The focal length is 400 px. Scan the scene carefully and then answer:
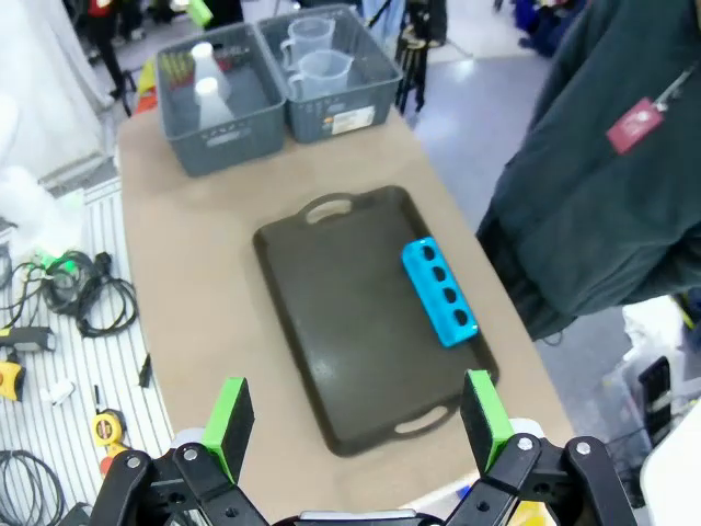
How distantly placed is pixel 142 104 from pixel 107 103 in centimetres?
50.4

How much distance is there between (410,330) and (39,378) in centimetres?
79.5

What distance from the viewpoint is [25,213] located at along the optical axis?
60.9cm

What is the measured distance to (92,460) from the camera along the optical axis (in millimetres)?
620

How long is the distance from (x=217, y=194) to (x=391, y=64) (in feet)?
1.367

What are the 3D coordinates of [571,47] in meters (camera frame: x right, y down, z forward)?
(0.354, -0.358, 0.500)

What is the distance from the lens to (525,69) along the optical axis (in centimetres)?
236.3

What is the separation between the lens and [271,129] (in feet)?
2.243

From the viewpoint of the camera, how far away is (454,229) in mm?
704

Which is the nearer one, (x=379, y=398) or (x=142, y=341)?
(x=379, y=398)

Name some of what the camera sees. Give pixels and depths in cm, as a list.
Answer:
- flasks [205,72]: 70.1 cm

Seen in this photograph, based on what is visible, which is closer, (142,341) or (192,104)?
(142,341)

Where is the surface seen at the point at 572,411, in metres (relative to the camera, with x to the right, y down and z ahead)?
(0.961, 0.612, 1.472)

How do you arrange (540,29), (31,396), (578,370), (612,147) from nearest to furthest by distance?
(612,147)
(31,396)
(578,370)
(540,29)

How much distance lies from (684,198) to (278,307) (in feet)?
1.987

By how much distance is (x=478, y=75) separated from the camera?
226.8 cm

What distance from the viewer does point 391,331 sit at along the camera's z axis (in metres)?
0.621

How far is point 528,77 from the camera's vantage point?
2327mm
